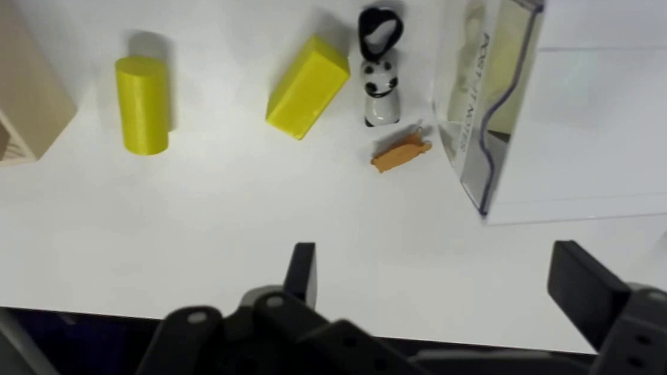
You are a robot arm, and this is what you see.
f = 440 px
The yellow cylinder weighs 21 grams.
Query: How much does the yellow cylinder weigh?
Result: The yellow cylinder weighs 21 grams.
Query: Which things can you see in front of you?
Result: I can see two yellow blocks, a panda figure with a black loop, a small orange-brown object, a clear-fronted white box, part of a wooden object and black gripper fingers on a white surface.
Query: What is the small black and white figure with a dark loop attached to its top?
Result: A panda keychain
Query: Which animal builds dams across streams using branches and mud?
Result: The beaver
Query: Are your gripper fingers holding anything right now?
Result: No, there is nothing between my gripper fingers.
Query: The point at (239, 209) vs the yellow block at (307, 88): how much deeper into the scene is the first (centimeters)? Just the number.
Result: 10.3
